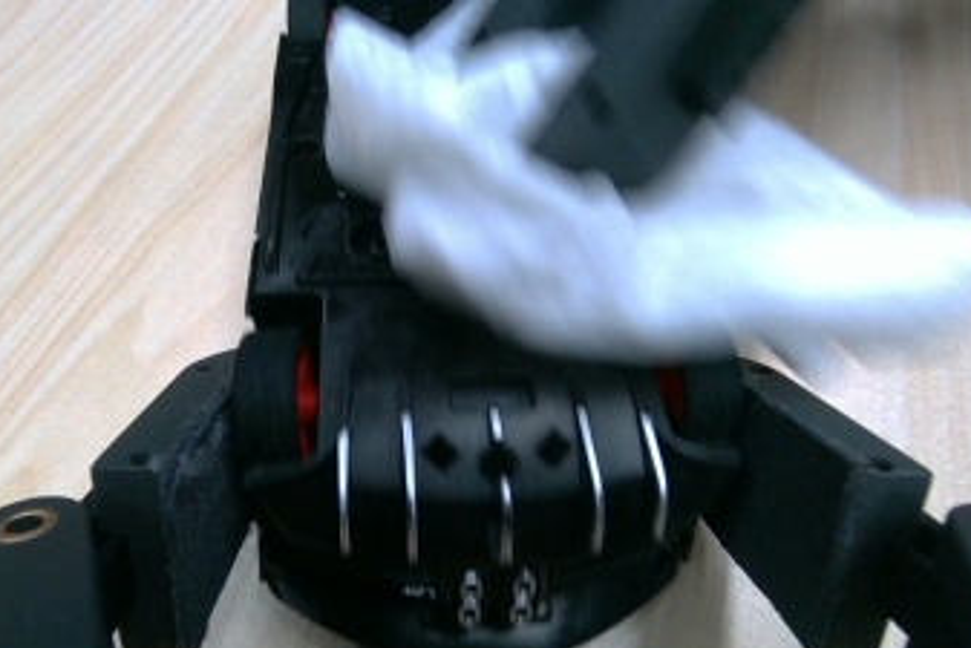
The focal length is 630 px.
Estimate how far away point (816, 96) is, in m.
0.155
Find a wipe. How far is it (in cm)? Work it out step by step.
Position in the image: (612, 260)
Opposite edges: (330, 92), (885, 333)
Size in pixels = √((885 - 330)² + (333 - 92)²) = 605 px
Physical size ≈ 6.8 cm
Distance from the camera = focal length × physical size / size in pixels = 630 × 6.8 / 605 = 7.1 cm
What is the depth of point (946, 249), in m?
0.067
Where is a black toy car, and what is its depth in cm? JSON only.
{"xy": [485, 433], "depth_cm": 7.2}
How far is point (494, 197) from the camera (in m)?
0.066
